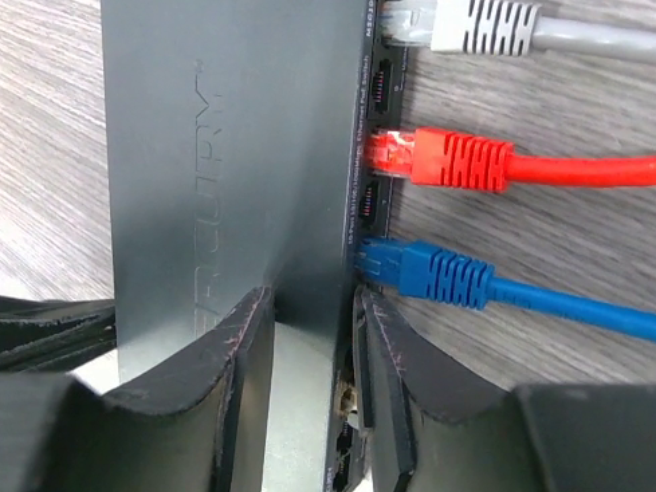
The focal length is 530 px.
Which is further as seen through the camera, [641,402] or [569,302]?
[569,302]

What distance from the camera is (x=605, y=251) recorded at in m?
0.123

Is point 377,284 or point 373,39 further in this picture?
point 377,284

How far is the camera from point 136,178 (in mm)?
169

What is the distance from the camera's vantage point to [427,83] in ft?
0.454

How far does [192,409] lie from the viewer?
61 mm

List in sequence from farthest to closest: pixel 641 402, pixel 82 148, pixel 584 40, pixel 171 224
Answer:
1. pixel 82 148
2. pixel 171 224
3. pixel 584 40
4. pixel 641 402

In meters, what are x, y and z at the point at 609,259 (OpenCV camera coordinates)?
(0.066, 0.003, 0.123)

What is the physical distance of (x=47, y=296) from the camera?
0.279 metres

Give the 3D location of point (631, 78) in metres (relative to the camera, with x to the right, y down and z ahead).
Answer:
(0.066, -0.036, 0.113)

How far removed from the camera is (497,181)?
12.2cm

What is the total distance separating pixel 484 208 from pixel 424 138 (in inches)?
1.06

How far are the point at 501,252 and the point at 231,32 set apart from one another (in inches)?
3.58

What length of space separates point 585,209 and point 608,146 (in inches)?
0.60

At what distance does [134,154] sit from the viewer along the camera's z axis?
167 mm

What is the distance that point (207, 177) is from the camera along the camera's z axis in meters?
0.153

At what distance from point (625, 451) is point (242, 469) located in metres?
0.070

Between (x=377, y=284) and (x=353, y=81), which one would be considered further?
(x=377, y=284)

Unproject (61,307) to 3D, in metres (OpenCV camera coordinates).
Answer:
(-0.104, 0.024, 0.204)

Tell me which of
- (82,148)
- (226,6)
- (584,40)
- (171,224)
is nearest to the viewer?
(584,40)

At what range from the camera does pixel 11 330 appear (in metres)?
0.170

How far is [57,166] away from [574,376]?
0.234 m

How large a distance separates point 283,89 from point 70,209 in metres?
0.163
